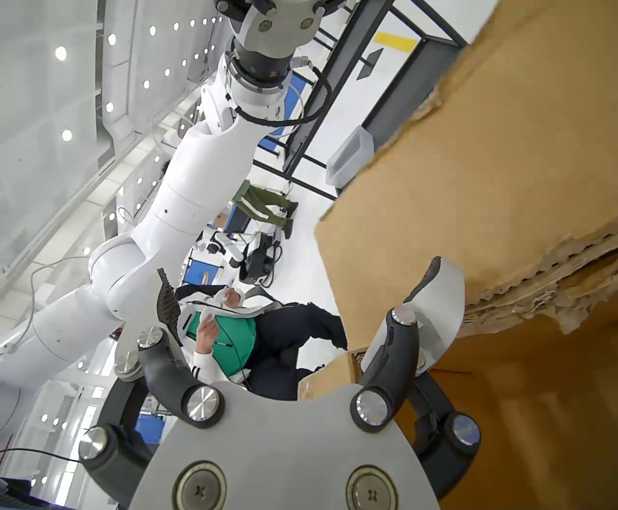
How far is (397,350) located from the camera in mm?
74

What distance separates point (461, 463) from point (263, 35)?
281 mm

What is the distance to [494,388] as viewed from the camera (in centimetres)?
21.0

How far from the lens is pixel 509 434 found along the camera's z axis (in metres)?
0.185

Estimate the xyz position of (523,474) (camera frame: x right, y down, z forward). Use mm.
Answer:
(196, 192, 166)

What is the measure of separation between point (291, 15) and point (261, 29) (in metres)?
0.026

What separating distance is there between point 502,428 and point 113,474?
0.291 metres

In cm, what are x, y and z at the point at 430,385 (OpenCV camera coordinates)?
(5.0, 5.0, 8.2)

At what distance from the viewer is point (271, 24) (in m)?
0.175

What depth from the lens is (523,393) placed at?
188 millimetres

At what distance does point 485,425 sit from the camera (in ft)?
0.615

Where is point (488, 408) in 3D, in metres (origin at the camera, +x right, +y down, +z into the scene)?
(0.183, 0.150, 0.200)

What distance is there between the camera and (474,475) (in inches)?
6.17

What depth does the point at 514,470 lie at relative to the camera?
0.167 m

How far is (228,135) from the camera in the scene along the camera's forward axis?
1.006ft

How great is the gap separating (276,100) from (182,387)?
0.964 ft
